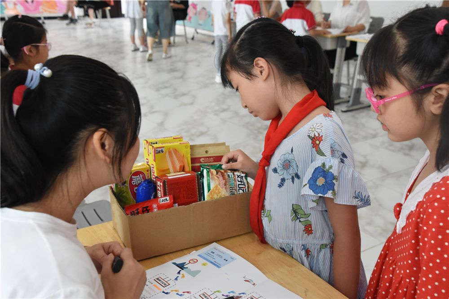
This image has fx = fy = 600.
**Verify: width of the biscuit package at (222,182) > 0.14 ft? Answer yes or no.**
Yes.

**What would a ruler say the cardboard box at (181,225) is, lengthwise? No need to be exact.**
Around 1 ft long.

